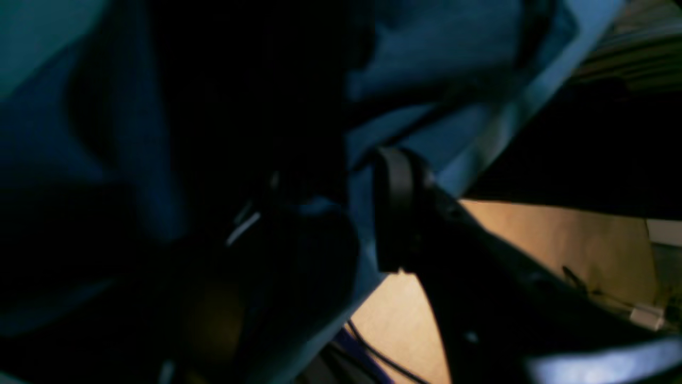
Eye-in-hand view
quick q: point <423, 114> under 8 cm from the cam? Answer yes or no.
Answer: No.
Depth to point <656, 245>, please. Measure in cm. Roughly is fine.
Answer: 227 cm from the camera.
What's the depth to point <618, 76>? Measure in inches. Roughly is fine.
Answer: Somewhere near 22 in.
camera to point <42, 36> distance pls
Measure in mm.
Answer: 101 mm, roughly.
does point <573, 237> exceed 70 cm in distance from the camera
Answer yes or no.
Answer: Yes.
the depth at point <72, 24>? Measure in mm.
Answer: Approximately 105 mm.
